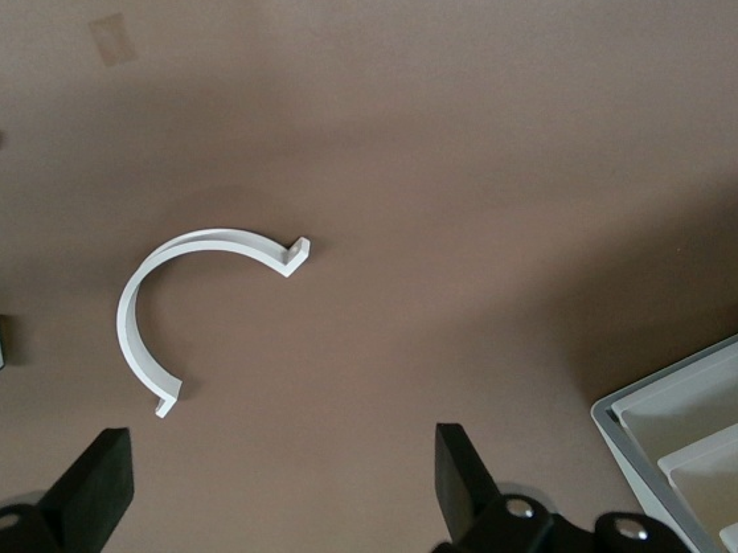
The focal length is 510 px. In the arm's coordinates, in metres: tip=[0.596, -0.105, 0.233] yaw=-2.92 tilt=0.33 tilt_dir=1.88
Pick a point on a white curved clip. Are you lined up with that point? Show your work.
White curved clip: pixel (233, 241)
Where the gripper would land: (294, 196)
Offset right in the picture ≈ -0.046 m
Offset up in the picture ≈ -0.028 m
Picture right, in the arm's axes = (cos(yaw), sin(yaw)) = (cos(-2.92), sin(-2.92)) = (-0.976, -0.220)
Picture up, in the arm's axes = (-sin(yaw), cos(yaw)) = (0.220, -0.976)
Move = offset right · picture right + offset up · picture up = -0.046 · (-0.976, -0.220) + (-0.028) · (0.220, -0.976) = (0.039, 0.037) m
New position = tip + move = (0.596, -0.105) + (0.039, 0.037) = (0.635, -0.068) m
Length of the move = √(0.039² + 0.037²) = 0.054 m
Lined up (within 0.02 m)? 0.054 ≥ 0.02, so no
